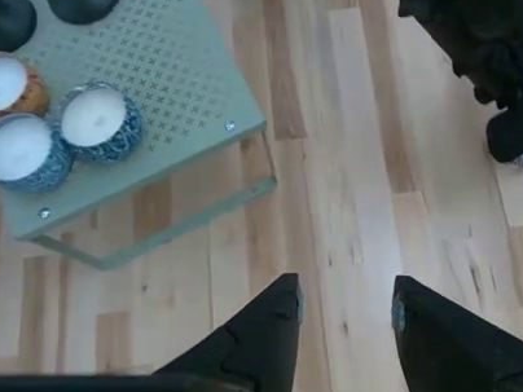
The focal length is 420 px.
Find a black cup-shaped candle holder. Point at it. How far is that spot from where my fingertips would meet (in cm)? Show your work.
Where the fingertips would meet: pixel (347, 290), depth ~ 10.9 cm
Black cup-shaped candle holder: pixel (83, 4), depth ~ 38.5 cm
Ahead = object depth - fingertip depth = 38.5 - 10.9 = 27.6 cm
Right of the fingertips ~ -21.6 cm
Down from the fingertips ~ -21.7 cm
Total distance = sqrt(ahead**2 + right**2 + down**2) = sqrt(27.6**2 + (-21.6)**2 + (-21.7)**2) = 41.2 cm
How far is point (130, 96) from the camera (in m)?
0.373
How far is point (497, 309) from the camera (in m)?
0.469
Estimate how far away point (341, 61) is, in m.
0.552
